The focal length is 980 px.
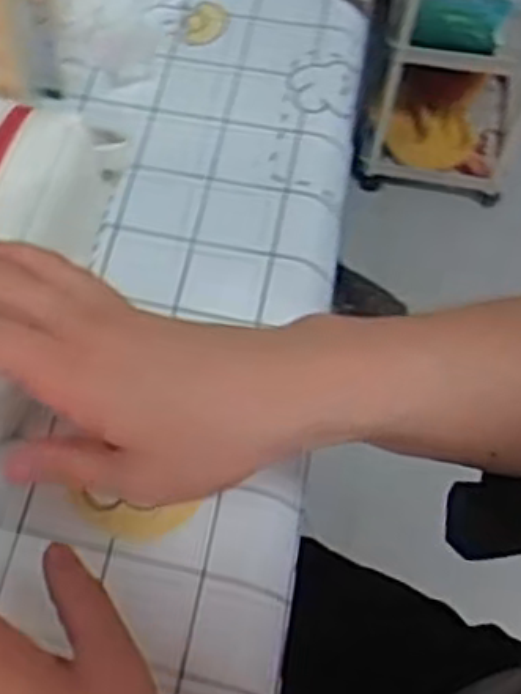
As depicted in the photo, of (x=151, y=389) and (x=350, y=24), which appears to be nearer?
(x=151, y=389)

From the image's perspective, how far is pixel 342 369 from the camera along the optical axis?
0.41m

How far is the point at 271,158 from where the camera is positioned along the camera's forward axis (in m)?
0.65

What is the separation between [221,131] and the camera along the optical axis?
65.3cm

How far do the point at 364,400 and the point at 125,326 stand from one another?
0.336 ft

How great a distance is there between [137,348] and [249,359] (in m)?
0.05

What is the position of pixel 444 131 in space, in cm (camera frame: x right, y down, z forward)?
(28.9, -34.5, 159.2)

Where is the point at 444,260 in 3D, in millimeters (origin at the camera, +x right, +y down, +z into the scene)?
(310, -152, 1735)

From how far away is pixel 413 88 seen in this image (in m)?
1.61

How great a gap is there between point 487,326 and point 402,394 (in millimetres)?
71

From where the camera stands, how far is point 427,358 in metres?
0.43

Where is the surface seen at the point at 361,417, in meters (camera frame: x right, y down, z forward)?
(0.039, 0.027, 0.405)

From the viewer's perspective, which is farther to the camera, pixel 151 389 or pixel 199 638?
pixel 199 638

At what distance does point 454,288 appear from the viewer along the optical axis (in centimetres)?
176.1

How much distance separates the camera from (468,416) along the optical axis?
43.1 cm

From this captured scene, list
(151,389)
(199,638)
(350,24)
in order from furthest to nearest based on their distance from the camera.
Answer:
(350,24), (199,638), (151,389)

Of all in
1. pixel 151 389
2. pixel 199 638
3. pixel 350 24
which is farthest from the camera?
pixel 350 24

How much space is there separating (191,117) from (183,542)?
293 mm

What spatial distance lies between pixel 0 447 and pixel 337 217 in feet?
0.83

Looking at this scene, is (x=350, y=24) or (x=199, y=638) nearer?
(x=199, y=638)

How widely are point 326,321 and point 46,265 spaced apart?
0.422 ft

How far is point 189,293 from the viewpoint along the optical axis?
0.59 m

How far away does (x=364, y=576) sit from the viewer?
74.0cm
